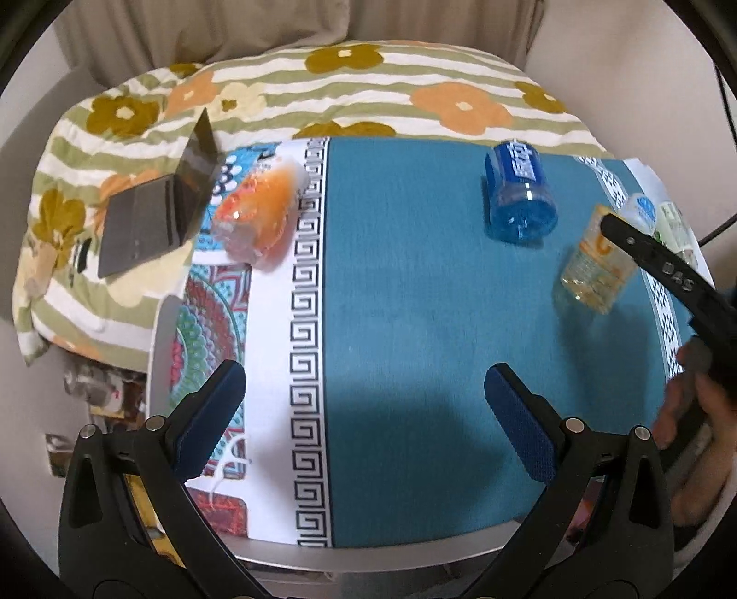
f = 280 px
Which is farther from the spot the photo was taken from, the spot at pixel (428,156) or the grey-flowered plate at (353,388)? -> The camera can't see the grey-flowered plate from here.
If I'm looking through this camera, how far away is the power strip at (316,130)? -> The camera can't see the power strip from here.
Is the spot at pixel (316,460) in excess of 30 cm from the lens? Return a boolean. -> false
The spot at pixel (318,41) or the spot at pixel (455,222), farther from camera? -> the spot at pixel (318,41)
